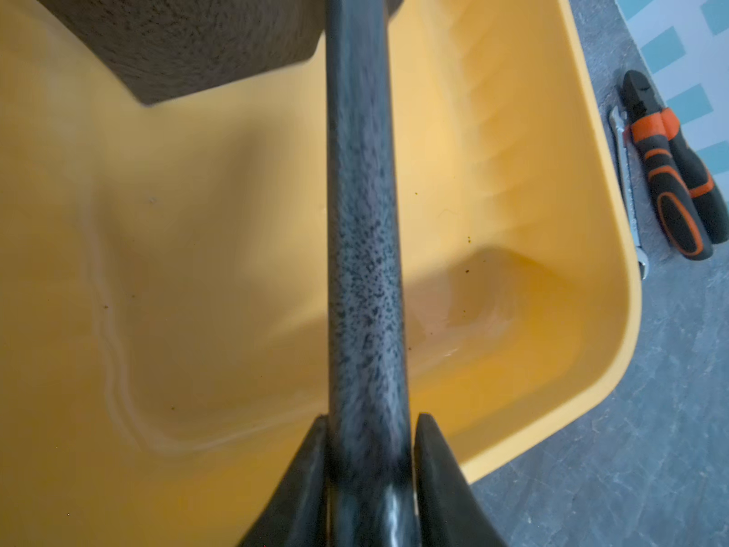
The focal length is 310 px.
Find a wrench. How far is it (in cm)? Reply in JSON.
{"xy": [615, 118], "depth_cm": 26.1}
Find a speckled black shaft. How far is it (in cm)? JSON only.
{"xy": [369, 413], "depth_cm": 7.2}
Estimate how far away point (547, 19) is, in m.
0.156
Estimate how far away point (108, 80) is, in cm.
14.6
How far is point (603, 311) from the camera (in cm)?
14.8
